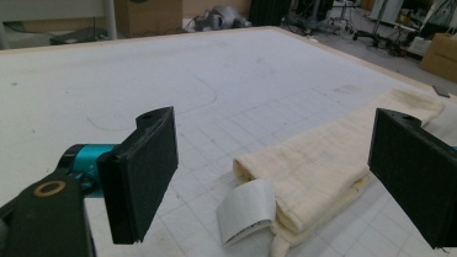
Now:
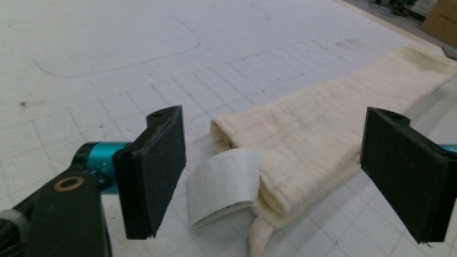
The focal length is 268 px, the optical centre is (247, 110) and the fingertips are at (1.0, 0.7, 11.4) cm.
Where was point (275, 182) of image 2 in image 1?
[289, 205]
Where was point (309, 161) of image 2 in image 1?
[315, 189]
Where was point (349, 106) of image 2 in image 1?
[346, 143]
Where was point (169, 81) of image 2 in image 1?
[195, 130]
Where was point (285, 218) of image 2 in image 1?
[298, 235]
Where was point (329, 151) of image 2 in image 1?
[331, 180]
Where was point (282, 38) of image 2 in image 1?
[286, 88]
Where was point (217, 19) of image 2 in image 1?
[229, 75]
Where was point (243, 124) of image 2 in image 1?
[259, 161]
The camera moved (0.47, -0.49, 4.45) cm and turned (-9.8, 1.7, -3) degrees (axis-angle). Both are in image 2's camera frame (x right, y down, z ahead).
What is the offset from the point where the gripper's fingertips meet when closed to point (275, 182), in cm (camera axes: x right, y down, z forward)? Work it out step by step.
In image 1: (289, 205)
Lens distortion: small
With the camera's turn undone = (289, 205) rotated by (9.8, -1.7, 3) degrees = (276, 157)
Shift in y = 157 - 182 = -25 px
Pixels from centre = 157 - 110 = 47 px
Depth = (focal length * move down - pixels from centre * move ahead) / shift = (268 * (-0.49) - 47 * 4.45) / (-25) = (-131.32 - 209.15) / (-25) = -340.47 / (-25) = 13.6 cm
Right of the camera = (x - centre x) * depth / focal length = (275 - 247) * 13.6 / 268 = 1.4 cm
Down from the camera = (y - centre y) * depth / focal length = (182 - 110) * 13.6 / 268 = 3.7 cm
From the fingertips = (right, down, depth) - fingertips = (1.4, 3.7, 13.6) - (1.0, 0.7, 11.4) = (0.4, 3.0, 2.2) cm
If I closed now, would that point be between the fingertips? no
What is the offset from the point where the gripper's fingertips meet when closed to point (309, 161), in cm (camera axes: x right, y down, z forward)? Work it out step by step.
In image 1: (315, 189)
Lens distortion: small
With the camera's turn undone = (315, 189) rotated by (9.8, -1.7, 3) degrees = (301, 144)
Shift in y = 144 - 161 = -17 px
Pixels from centre = 144 - 110 = 34 px
Depth = (focal length * move down - pixels from centre * move ahead) / shift = (268 * (-0.49) - 34 * 4.45) / (-17) = (-131.32 - 151.3) / (-17) = -282.62 / (-17) = 16.6 cm
Right of the camera = (x - centre x) * depth / focal length = (309 - 247) * 16.6 / 268 = 3.8 cm
Down from the camera = (y - centre y) * depth / focal length = (161 - 110) * 16.6 / 268 = 3.2 cm
From the fingertips = (right, down, depth) - fingertips = (3.8, 3.2, 16.6) - (1.0, 0.7, 11.4) = (2.8, 2.5, 5.2) cm
If I closed now, would that point be between the fingertips? no
